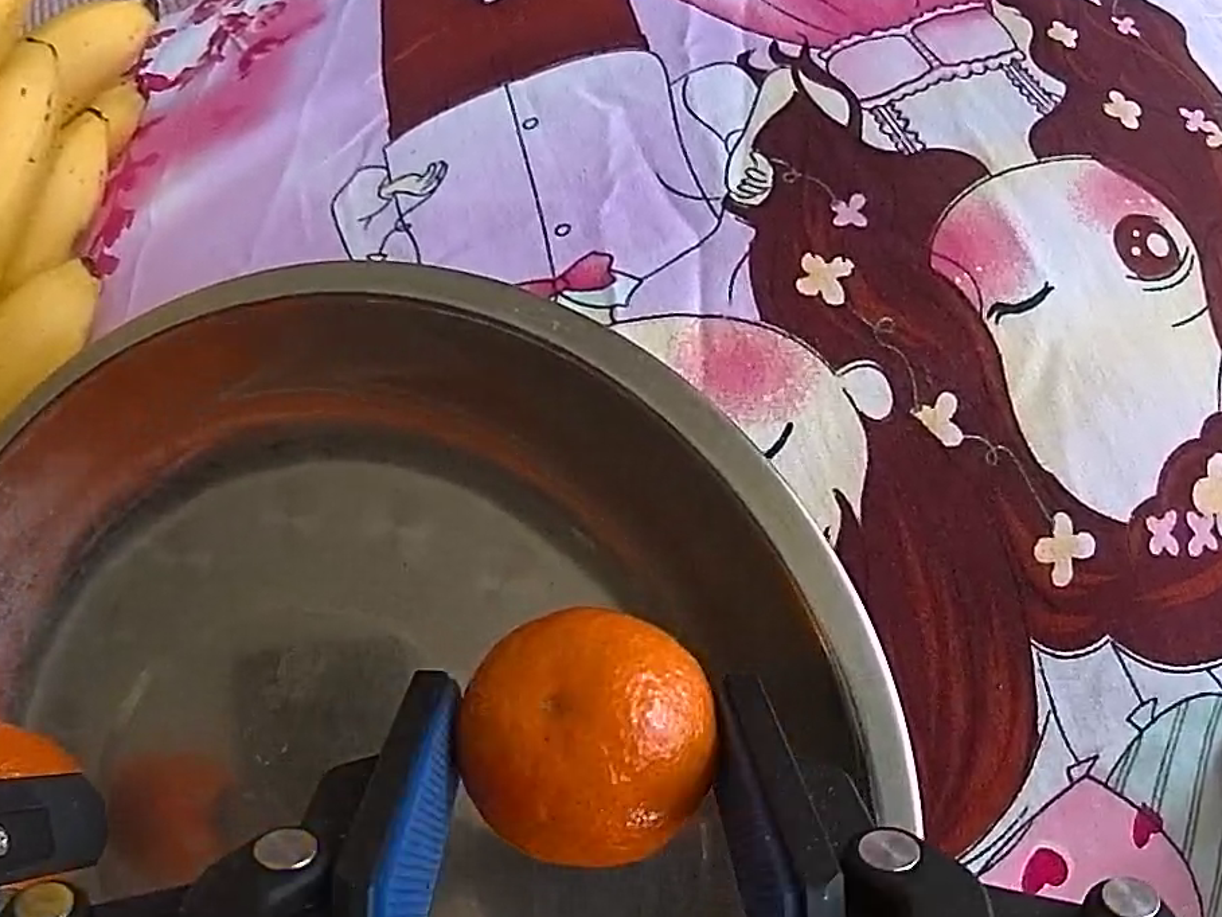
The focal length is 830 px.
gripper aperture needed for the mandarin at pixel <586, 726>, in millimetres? 36 mm.
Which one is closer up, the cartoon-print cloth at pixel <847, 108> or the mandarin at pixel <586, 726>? The mandarin.
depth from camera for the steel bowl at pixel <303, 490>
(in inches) 7.2 in.
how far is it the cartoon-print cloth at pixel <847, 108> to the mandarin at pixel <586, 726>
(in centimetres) 17.1 cm.
